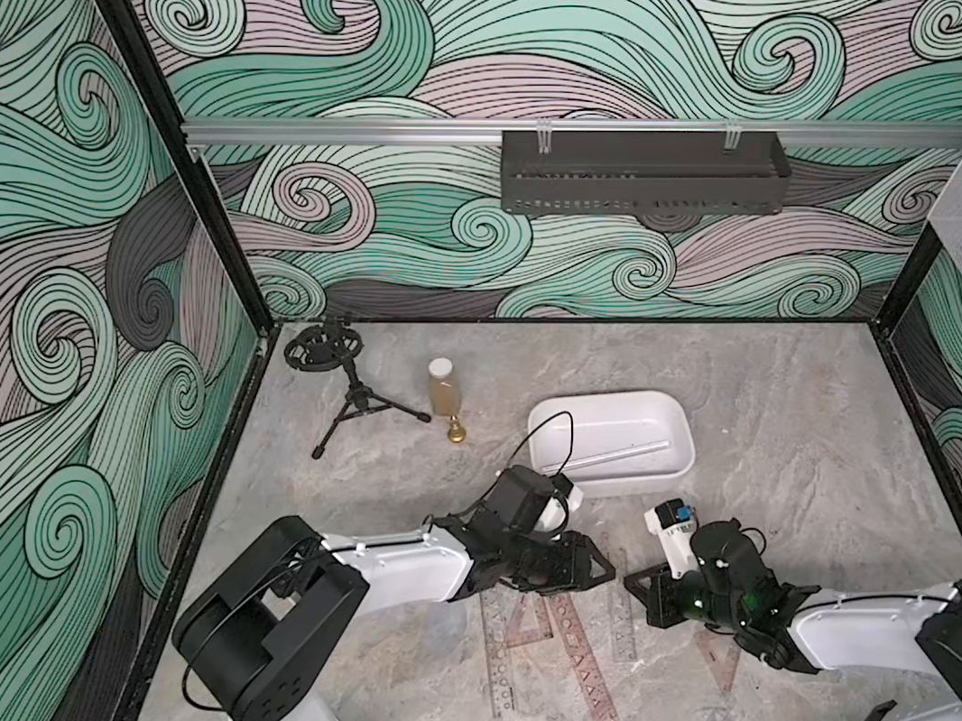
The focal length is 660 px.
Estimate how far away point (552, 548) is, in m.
0.793
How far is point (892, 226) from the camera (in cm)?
112.2
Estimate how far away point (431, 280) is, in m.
1.235
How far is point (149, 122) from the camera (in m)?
0.935
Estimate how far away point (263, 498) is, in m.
0.999
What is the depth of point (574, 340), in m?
1.217
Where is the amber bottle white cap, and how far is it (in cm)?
(445, 380), 103.6 cm
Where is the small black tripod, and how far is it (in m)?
(322, 346), 0.874 m
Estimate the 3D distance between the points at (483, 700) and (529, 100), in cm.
82.3
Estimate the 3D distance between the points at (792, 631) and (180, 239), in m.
0.992
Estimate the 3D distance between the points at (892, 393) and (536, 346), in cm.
62.7
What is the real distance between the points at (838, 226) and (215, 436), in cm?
112.4
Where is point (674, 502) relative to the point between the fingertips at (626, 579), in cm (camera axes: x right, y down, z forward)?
5.2, -11.8, -6.7
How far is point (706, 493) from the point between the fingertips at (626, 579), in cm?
19.9
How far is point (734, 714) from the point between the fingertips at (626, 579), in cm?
20.3
